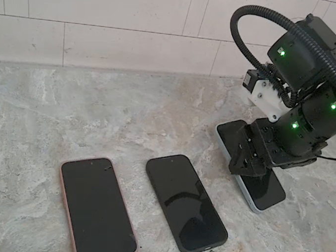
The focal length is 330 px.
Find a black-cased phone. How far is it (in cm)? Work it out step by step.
Pixel: (186, 205)
Edges: (167, 156), (206, 250)
Size in the image = sqrt((206 - 167)**2 + (250 - 156)**2) = 102 px
Actual size ~ 14.8 cm
Distance from the camera = focal length * actual size / size in the image = 330 * 14.8 / 102 = 47.9 cm
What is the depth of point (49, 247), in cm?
37.9
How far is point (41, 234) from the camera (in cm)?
38.8
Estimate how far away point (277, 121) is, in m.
0.452
